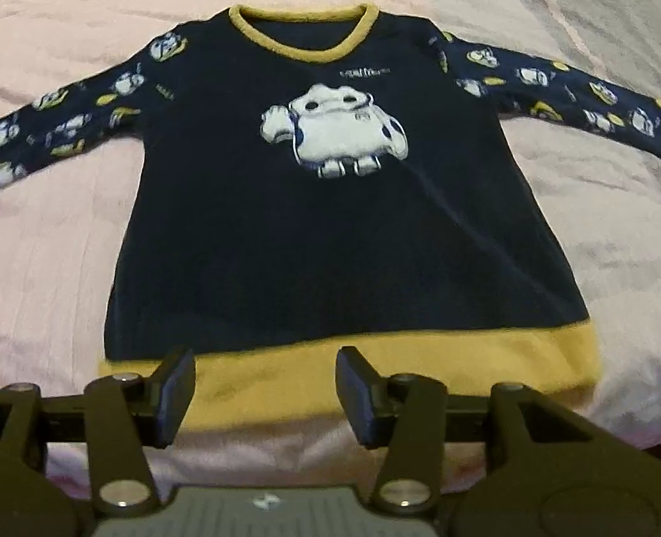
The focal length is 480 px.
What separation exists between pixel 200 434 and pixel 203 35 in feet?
1.76

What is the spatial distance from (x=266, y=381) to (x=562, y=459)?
12.83 inches

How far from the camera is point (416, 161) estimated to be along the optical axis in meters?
0.51

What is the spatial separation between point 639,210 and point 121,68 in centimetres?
72.1

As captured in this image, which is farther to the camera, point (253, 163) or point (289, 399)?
point (253, 163)

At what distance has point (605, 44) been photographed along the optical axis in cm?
69.7

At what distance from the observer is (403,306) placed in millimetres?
418

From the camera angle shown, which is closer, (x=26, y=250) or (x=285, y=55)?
(x=26, y=250)

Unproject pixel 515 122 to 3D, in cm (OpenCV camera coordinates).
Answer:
(24.5, -18.5, 57.2)

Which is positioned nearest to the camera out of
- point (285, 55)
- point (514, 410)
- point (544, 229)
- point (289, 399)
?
point (514, 410)

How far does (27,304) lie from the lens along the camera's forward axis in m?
0.41

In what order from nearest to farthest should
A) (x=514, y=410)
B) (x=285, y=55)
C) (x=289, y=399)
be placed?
(x=514, y=410) < (x=289, y=399) < (x=285, y=55)

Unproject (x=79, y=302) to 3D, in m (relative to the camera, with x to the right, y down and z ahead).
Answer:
(-0.241, 0.034, 0.415)

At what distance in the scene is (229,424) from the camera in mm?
365

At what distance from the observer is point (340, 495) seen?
0.207ft

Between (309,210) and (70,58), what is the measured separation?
1.613 ft

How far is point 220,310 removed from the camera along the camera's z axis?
15.88 inches

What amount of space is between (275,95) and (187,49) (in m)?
0.17

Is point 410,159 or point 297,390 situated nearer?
point 297,390

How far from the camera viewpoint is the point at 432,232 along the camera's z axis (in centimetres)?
45.9

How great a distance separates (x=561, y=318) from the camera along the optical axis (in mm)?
418

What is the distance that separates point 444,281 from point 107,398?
14.87 inches

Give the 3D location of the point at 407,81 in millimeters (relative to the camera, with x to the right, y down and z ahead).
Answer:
(105, -241, 586)
